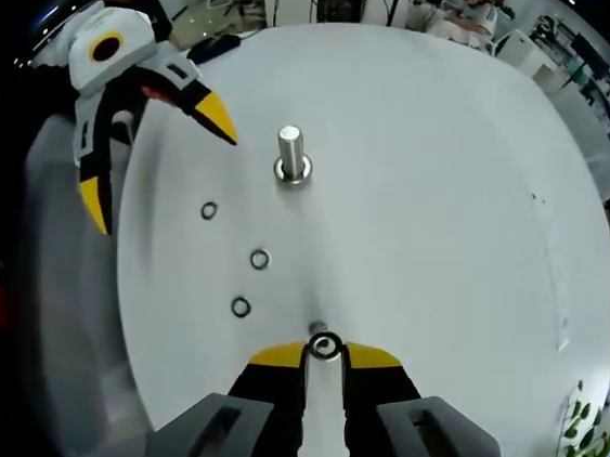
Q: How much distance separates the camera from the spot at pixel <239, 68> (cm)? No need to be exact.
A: About 30 cm.
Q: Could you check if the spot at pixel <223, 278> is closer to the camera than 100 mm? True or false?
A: False.
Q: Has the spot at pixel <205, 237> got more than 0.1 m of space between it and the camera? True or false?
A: True.
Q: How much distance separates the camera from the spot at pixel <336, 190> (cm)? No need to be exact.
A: About 22 cm.
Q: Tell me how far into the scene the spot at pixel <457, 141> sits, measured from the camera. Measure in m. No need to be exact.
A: About 0.25 m.
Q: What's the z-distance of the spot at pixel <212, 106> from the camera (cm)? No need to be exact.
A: About 15 cm.
